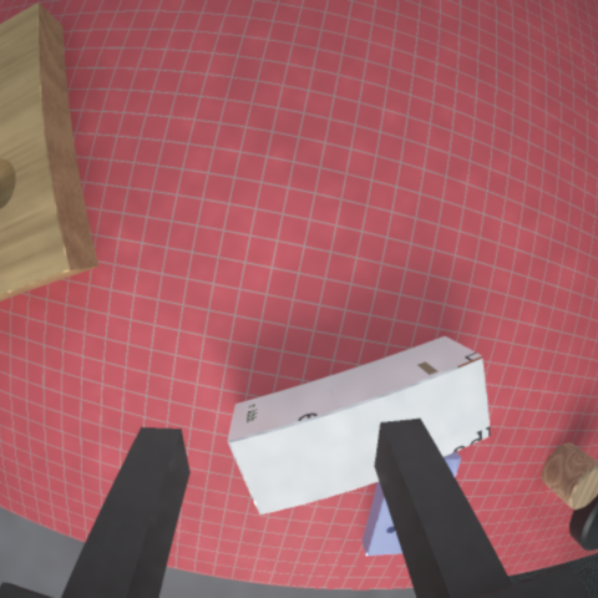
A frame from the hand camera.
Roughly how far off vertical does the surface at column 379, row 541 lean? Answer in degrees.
89
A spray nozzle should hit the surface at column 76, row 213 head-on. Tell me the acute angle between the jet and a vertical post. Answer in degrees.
90
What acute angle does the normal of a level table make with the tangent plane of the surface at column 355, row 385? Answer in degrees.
0
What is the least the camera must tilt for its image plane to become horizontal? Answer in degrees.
9
